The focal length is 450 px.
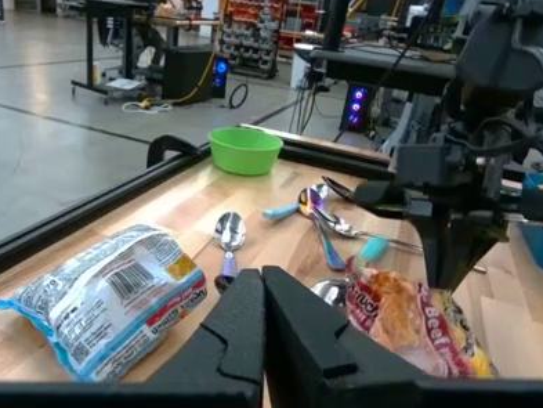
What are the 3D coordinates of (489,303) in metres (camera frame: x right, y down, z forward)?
(0.213, 0.098, 0.467)

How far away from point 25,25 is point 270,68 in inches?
138.02

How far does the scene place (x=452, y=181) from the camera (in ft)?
1.21

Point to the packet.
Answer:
(405, 324)

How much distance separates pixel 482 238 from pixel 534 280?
0.634 ft

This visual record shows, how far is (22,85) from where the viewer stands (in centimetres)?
431.9

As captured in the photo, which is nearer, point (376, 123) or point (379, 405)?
point (379, 405)

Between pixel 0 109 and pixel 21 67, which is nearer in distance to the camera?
pixel 0 109

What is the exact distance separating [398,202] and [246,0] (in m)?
4.82

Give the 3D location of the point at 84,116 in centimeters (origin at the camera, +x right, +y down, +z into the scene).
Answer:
(-160.1, -74.9, 367.8)

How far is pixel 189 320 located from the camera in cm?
36.0

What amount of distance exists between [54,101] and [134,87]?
0.76 meters

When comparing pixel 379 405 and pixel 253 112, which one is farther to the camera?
pixel 253 112

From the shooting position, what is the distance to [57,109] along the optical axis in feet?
12.27

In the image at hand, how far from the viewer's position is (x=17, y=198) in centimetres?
224.3

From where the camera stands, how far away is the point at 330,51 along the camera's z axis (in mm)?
1233

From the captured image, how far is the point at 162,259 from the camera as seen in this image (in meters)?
0.33

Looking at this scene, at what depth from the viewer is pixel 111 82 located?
4277 millimetres
